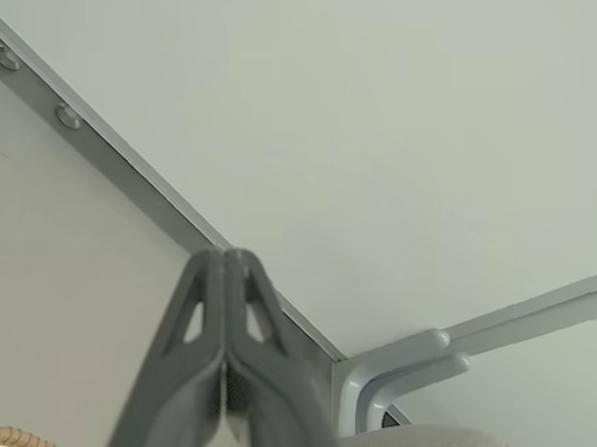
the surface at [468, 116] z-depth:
28 inches.
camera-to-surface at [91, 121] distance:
29 inches.
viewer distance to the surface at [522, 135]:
28 inches.
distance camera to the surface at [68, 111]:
31 inches.
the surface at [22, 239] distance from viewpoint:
25 inches.
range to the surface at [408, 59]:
26 inches.
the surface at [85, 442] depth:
23 inches.
